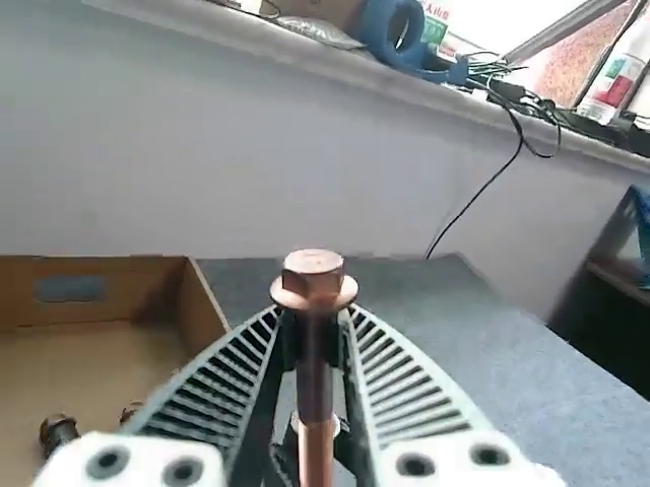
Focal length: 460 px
- How much distance separates the camera from the copper bolt @ (313, 336)? Round it.
- 4 inches
- What's the depth of the spot at pixel (439, 247) in this frame? Round it.
- 29 inches
- Distance of the spot at pixel (229, 366) from the lens? Round it.
- 4 inches
- So how far away from us is the spot at pixel (456, 463) in this picture? Round it.
- 3 inches
